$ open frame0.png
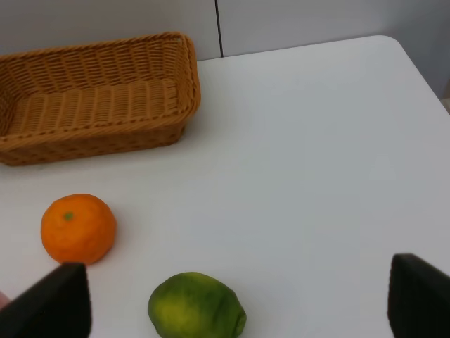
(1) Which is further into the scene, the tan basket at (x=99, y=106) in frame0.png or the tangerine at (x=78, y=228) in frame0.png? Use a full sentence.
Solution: Between the tan basket at (x=99, y=106) in frame0.png and the tangerine at (x=78, y=228) in frame0.png, the greater distance from the camera belongs to the tan basket.
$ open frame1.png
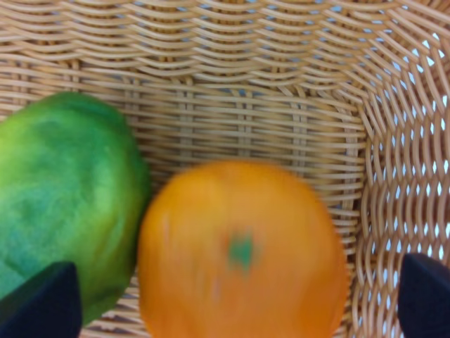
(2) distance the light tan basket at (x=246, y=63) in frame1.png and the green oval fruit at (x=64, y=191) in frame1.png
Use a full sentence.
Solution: The distance of the light tan basket at (x=246, y=63) in frame1.png from the green oval fruit at (x=64, y=191) in frame1.png is about 97 mm.
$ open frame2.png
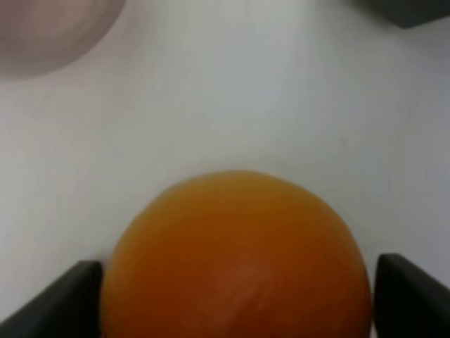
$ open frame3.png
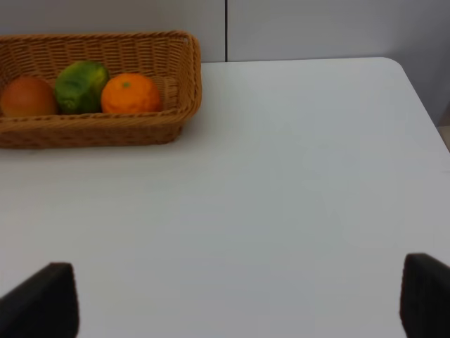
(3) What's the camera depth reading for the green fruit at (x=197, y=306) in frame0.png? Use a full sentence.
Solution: The image puts the green fruit at (x=197, y=306) in frame0.png at a depth of 330 mm.
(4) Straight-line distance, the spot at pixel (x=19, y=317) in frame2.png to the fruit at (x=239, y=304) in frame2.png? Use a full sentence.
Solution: Measured in 3D, the distance from the spot at pixel (x=19, y=317) in frame2.png to the fruit at (x=239, y=304) in frame2.png is 46 mm.
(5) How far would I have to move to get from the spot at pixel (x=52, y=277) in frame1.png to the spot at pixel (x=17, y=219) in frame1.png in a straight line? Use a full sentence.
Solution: The distance separating the spot at pixel (x=52, y=277) in frame1.png and the spot at pixel (x=17, y=219) in frame1.png is roughly 27 mm.
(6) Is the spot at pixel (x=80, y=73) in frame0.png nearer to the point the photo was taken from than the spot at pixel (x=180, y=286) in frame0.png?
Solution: no
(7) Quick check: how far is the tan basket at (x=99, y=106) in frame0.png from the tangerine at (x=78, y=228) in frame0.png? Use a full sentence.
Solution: In the real scene, the tan basket at (x=99, y=106) in frame0.png and the tangerine at (x=78, y=228) in frame0.png are separated by 253 mm, point to point.
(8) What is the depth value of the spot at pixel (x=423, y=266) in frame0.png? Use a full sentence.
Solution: The depth of the spot at pixel (x=423, y=266) in frame0.png is 106 mm.
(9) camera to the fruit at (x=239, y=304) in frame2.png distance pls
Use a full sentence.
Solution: Along the camera's viewing axis, the fruit at (x=239, y=304) in frame2.png is 82 mm out.
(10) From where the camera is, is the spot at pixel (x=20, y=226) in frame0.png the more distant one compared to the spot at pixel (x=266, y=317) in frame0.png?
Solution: yes
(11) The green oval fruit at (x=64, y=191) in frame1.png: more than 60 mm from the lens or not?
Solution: yes
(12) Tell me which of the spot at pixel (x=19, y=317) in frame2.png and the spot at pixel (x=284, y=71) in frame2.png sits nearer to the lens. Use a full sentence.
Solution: Between the spot at pixel (x=284, y=71) in frame2.png and the spot at pixel (x=19, y=317) in frame2.png, the nearer to the camera turns out to be the spot at pixel (x=19, y=317) in frame2.png.
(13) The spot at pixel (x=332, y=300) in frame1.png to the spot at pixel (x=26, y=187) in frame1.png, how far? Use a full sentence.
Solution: Between the spot at pixel (x=332, y=300) in frame1.png and the spot at pixel (x=26, y=187) in frame1.png, the distance is 104 mm.
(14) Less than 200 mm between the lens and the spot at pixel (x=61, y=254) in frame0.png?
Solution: no
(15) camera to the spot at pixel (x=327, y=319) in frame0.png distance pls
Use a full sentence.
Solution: The image puts the spot at pixel (x=327, y=319) in frame0.png at a depth of 368 mm.
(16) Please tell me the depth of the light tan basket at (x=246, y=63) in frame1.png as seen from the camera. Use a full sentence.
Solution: The distance between the camera and the light tan basket at (x=246, y=63) in frame1.png comes out to 184 mm.
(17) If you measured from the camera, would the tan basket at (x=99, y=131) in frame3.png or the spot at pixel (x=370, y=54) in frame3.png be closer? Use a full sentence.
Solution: Between the tan basket at (x=99, y=131) in frame3.png and the spot at pixel (x=370, y=54) in frame3.png, the one more in the foreground is the tan basket at (x=99, y=131) in frame3.png.
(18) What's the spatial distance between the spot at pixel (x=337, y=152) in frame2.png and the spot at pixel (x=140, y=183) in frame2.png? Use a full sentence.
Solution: The spot at pixel (x=140, y=183) in frame2.png lies at a distance from the spot at pixel (x=337, y=152) in frame2.png of about 60 mm.
